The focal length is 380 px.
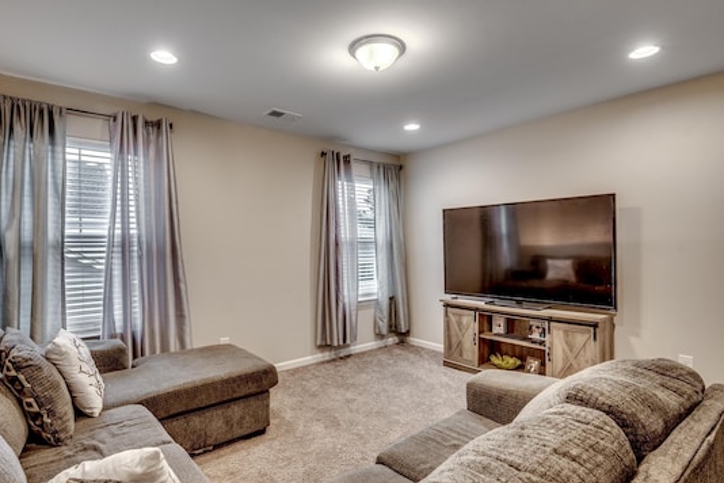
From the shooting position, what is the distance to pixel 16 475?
109 centimetres

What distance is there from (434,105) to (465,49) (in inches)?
37.6

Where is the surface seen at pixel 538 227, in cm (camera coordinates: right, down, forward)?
(164, -13, 365)

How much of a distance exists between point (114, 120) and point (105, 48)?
2.83ft

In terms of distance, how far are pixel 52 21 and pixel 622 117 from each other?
414cm

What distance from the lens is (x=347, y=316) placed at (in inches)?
176

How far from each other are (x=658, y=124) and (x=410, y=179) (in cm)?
264

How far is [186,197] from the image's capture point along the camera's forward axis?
3434 millimetres

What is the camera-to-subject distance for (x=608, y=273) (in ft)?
10.6

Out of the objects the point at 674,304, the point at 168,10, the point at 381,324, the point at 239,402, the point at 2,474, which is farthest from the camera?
the point at 381,324

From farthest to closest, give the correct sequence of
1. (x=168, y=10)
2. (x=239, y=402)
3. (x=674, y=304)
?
(x=674, y=304), (x=239, y=402), (x=168, y=10)

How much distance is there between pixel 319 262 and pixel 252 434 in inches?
82.5

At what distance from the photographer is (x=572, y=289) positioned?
11.3 ft

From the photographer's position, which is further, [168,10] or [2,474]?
[168,10]

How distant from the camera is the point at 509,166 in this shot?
414 centimetres

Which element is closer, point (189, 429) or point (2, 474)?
point (2, 474)

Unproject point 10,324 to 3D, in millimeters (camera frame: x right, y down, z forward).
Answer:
(-2399, 568, 2490)

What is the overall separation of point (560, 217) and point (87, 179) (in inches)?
158

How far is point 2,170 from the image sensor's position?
2531mm

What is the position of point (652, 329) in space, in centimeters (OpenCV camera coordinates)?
(236, 71, 321)

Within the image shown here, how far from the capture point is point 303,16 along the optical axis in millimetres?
2060

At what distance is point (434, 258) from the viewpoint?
489 cm

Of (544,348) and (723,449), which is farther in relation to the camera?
(544,348)
